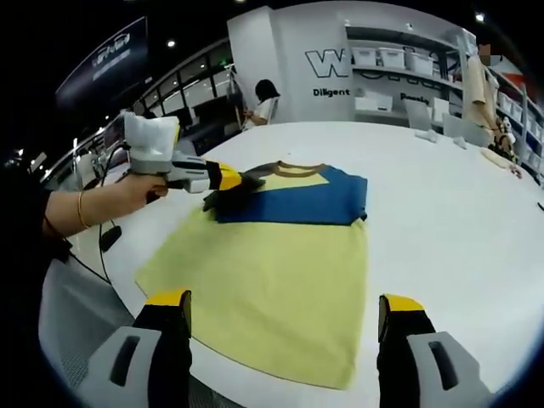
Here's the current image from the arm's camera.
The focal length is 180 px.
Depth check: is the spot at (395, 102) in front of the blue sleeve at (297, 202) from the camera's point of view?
No.
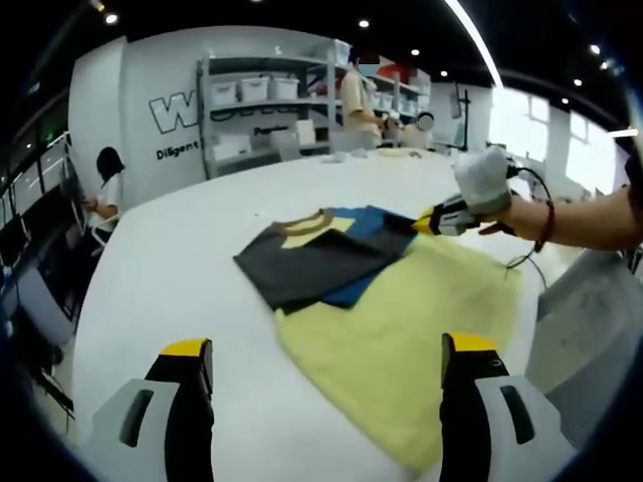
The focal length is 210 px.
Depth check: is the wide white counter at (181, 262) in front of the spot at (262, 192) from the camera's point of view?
Yes.
